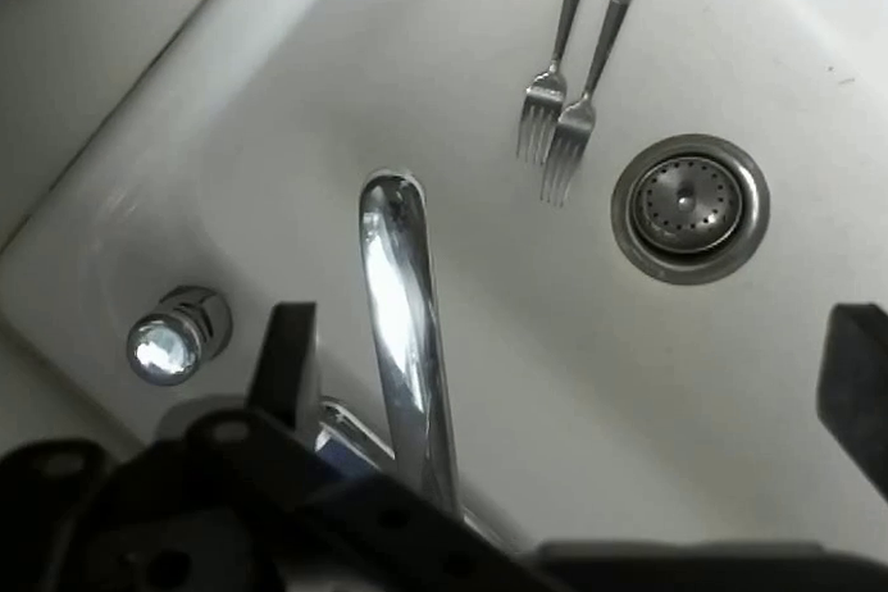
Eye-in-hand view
With a depth crop keeping only points closer than some threshold, which of the chrome faucet or the drain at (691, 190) could be kept while the other is removed?
Answer:
the chrome faucet
Would it be incorrect to say the chrome faucet sits farther from the lens than the drain?
Answer:
yes
If the drain were pushed sideways until it fit snugly against the chrome faucet, which way would it travel in the photo, right or left?
Answer:
left
Does the left half of the photo contain less or more of the drain than the right half?
Answer:
less
